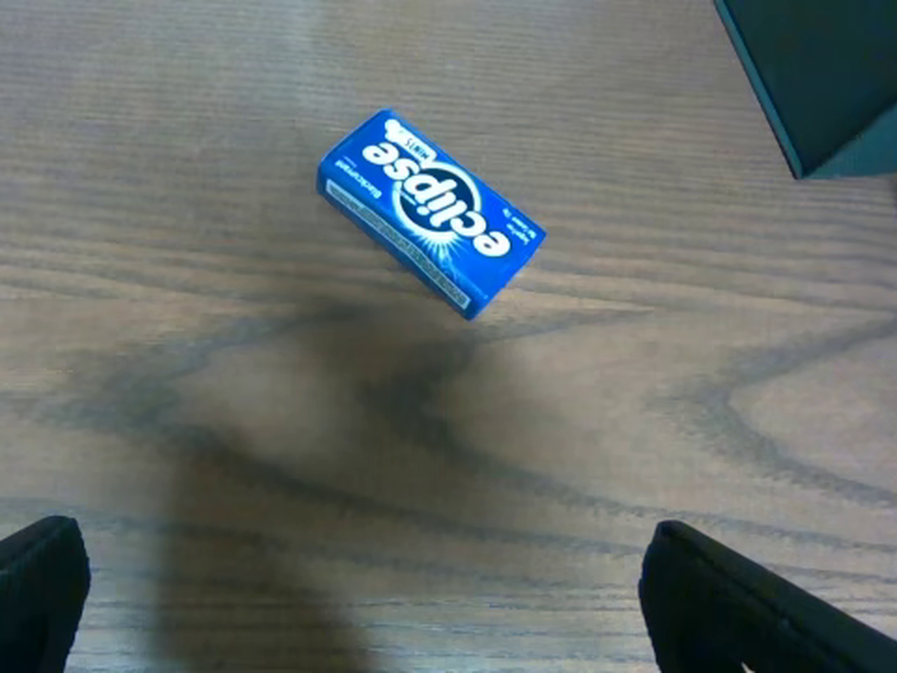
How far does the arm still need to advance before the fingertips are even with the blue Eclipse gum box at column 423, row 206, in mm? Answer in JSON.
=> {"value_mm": 137}
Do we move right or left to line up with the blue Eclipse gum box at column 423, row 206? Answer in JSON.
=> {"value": "right"}
